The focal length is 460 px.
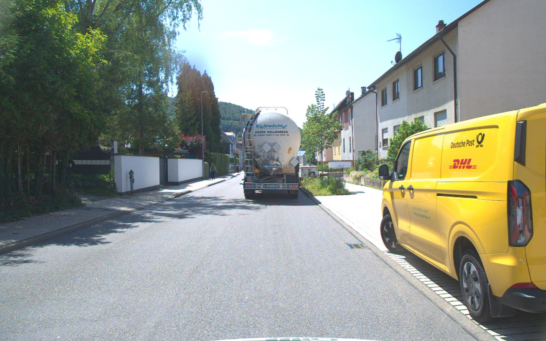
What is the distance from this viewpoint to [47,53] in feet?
36.6

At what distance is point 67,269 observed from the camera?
22.3ft

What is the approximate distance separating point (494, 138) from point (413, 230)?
8.59 feet

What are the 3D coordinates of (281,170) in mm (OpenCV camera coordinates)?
(179, 101, 19394)

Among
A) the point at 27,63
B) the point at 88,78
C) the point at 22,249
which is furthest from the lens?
the point at 88,78

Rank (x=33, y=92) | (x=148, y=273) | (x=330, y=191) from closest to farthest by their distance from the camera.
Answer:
1. (x=148, y=273)
2. (x=33, y=92)
3. (x=330, y=191)

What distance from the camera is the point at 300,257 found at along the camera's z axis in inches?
302

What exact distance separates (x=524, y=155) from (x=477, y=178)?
72 cm

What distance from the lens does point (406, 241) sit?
718 centimetres

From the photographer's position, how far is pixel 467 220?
4.55m

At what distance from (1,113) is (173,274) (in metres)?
6.83

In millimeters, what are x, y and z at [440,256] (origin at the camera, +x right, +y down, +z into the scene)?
(2024, 1052, 5691)

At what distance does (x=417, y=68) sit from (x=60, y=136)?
66.2 feet

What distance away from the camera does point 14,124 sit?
12.2m

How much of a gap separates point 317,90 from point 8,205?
1670cm

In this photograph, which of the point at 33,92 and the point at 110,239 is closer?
the point at 110,239

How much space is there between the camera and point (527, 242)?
3631mm

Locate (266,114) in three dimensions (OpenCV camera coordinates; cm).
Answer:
(-43, -210, 1893)

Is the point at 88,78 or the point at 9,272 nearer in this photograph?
the point at 9,272

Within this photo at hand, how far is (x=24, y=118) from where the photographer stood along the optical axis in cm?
1101

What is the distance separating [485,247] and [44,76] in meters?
11.0

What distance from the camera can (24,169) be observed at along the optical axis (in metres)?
13.3

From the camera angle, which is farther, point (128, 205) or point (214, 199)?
point (214, 199)
